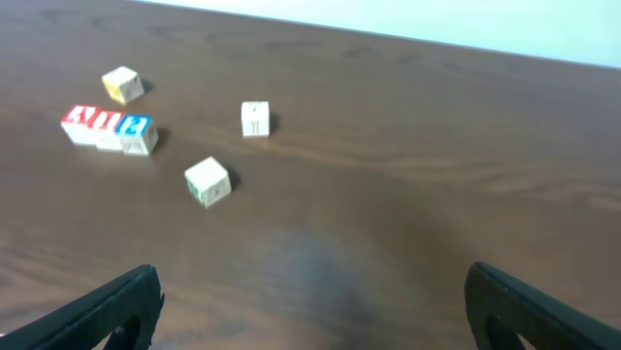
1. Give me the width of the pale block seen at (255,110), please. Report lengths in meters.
0.030
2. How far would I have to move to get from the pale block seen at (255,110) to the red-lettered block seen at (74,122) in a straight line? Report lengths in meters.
0.186
